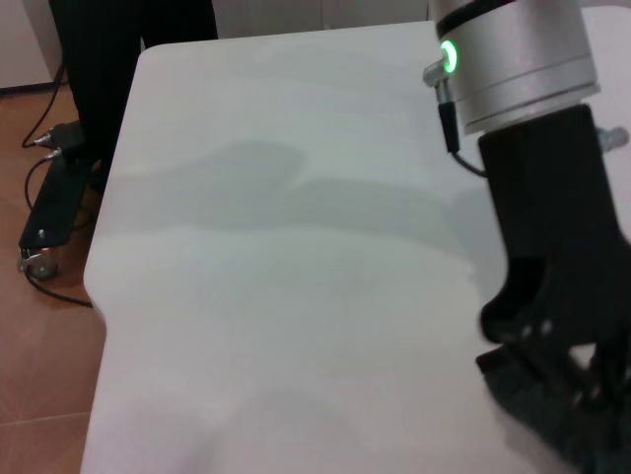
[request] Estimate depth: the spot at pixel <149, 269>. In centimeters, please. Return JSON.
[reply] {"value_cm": 42.6}
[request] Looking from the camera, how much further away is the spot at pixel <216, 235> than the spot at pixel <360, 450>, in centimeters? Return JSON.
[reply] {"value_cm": 12.9}
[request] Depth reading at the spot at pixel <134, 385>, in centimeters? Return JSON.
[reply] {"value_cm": 35.4}
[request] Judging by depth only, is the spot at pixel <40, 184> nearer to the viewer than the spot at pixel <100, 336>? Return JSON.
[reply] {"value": false}
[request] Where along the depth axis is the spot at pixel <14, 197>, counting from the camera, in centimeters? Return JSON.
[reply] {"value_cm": 164.7}
